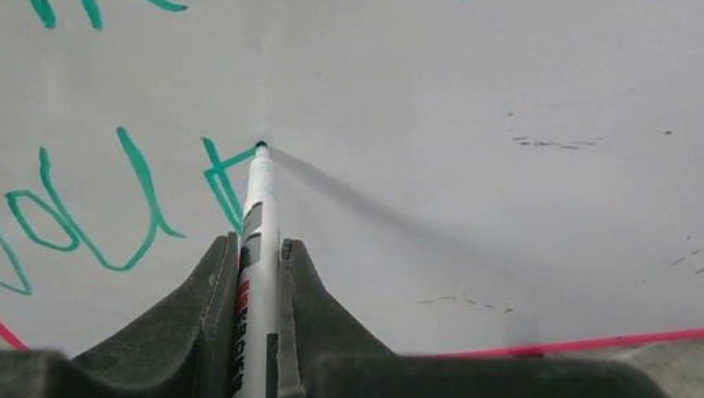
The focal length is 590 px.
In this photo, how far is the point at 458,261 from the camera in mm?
240

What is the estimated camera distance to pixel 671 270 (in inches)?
9.96

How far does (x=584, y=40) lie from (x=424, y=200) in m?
0.073

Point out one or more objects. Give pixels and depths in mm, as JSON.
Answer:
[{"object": "board", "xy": [585, 15], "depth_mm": 163}, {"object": "white marker", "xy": [256, 209], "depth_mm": 155}]

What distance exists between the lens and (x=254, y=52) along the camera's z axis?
0.534ft

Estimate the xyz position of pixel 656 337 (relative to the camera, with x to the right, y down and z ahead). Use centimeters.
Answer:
(14.0, 6.3, 29.2)

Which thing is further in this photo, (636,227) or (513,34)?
(636,227)

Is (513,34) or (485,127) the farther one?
(485,127)

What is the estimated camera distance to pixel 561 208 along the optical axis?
0.221 meters

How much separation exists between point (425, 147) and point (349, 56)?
4.4 cm

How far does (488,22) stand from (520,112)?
3.6 cm

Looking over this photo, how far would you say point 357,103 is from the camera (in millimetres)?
178

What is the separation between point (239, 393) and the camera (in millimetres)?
95

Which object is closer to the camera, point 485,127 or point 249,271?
point 249,271

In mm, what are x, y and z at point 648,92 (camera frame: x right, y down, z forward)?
(87, -32, 185)

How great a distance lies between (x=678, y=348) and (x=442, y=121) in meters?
0.204

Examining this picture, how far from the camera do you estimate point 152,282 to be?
240mm

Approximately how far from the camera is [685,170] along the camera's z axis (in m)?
0.211
